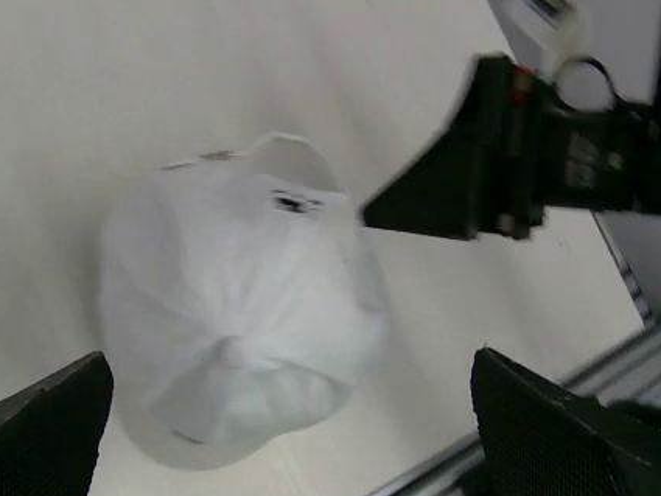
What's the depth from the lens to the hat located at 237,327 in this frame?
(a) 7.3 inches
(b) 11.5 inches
(b) 11.5 inches
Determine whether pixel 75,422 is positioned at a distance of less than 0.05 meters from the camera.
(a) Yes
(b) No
(b) No
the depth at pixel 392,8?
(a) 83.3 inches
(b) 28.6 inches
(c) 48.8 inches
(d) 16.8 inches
(b) 28.6 inches
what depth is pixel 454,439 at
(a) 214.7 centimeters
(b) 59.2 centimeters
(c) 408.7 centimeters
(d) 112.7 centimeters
(b) 59.2 centimeters
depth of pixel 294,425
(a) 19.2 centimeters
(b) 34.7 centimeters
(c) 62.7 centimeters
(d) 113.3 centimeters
(b) 34.7 centimeters
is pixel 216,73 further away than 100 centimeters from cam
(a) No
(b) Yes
(a) No
